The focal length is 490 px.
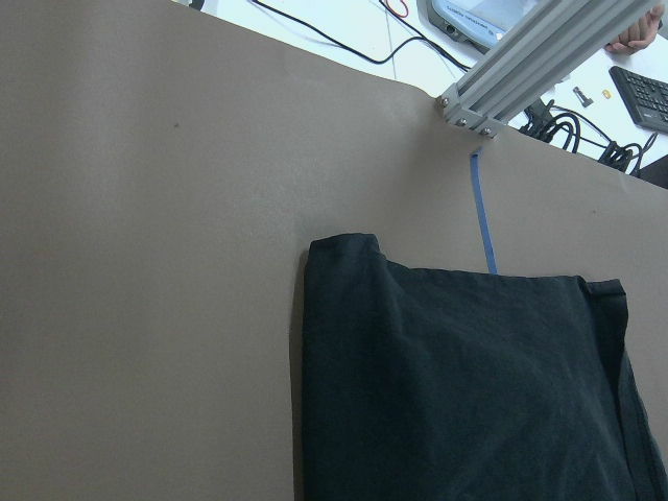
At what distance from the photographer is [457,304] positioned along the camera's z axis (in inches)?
15.18

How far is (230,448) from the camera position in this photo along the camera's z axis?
0.875ft

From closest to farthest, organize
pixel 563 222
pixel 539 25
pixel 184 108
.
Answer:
1. pixel 184 108
2. pixel 539 25
3. pixel 563 222

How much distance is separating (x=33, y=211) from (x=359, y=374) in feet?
0.691

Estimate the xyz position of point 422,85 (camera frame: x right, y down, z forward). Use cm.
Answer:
(12.2, -23.4, 67.4)

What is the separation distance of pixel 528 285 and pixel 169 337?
316mm

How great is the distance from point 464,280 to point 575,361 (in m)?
0.131

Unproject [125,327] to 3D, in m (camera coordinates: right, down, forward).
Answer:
(-0.114, 0.040, 0.265)

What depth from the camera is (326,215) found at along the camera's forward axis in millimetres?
365

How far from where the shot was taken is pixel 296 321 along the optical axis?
1.052 feet

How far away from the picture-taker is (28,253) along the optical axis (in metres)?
0.256

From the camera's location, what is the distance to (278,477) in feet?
0.896

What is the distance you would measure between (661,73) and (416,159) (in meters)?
1.091

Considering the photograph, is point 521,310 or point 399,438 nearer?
point 399,438

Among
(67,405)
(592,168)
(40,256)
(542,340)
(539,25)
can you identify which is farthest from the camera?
(592,168)

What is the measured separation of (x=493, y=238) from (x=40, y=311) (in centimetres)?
35.9

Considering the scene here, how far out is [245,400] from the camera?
282 mm

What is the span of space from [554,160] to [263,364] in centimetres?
42.5

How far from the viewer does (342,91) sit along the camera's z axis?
0.425 meters

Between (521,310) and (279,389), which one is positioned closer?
(279,389)

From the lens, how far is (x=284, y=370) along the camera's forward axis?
302mm

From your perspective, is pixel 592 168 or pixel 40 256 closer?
pixel 40 256

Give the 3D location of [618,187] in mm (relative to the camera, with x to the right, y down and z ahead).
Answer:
(352, -82, 601)
